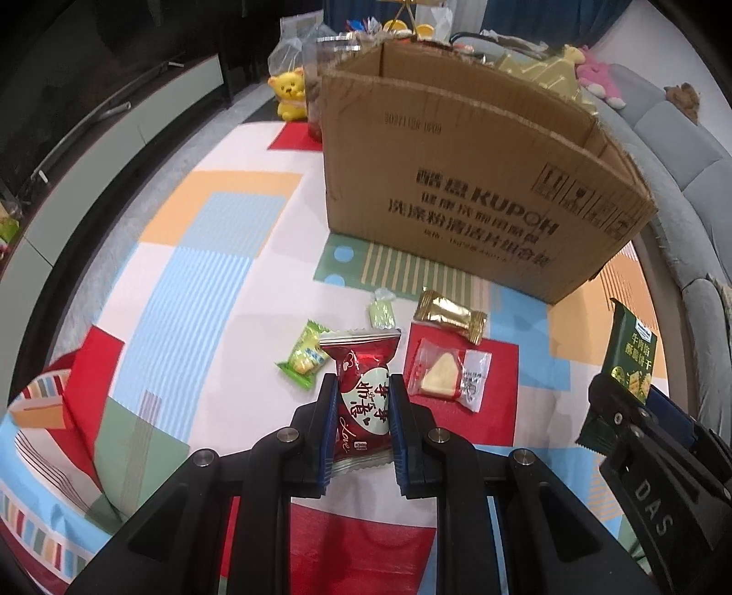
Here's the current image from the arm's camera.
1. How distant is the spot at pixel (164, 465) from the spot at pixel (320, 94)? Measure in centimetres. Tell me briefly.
28.4 cm or so.
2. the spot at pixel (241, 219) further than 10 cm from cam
Yep.
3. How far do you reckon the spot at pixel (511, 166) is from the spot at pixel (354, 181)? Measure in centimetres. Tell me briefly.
About 10.8 cm.
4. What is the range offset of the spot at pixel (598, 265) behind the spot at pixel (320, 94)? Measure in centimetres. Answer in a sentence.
The gap is 3.0 cm.
